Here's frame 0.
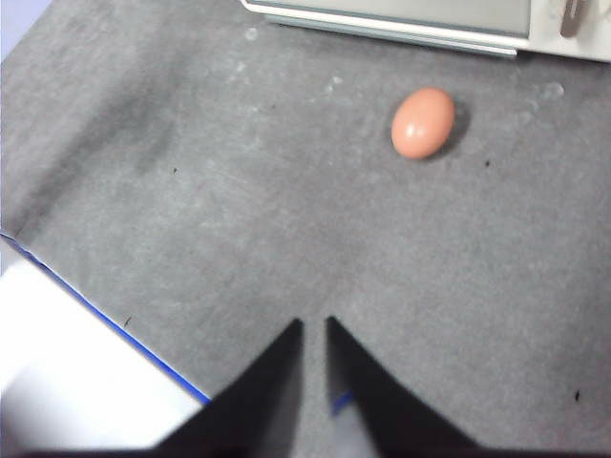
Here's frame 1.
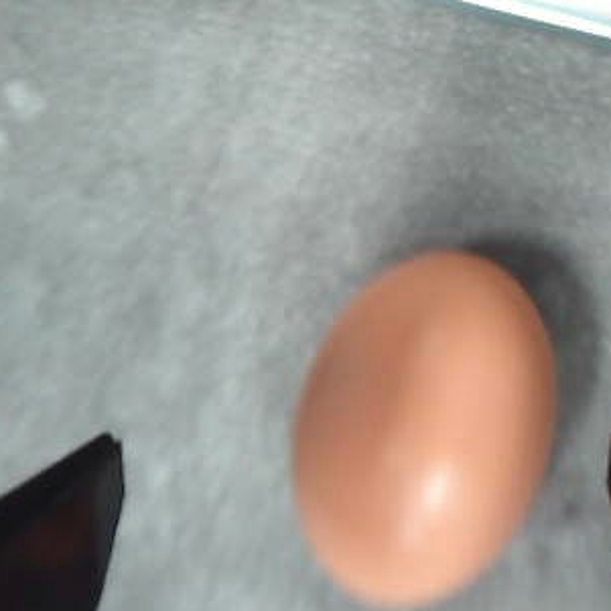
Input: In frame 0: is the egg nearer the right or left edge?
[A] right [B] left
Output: A
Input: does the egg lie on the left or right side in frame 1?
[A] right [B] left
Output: A
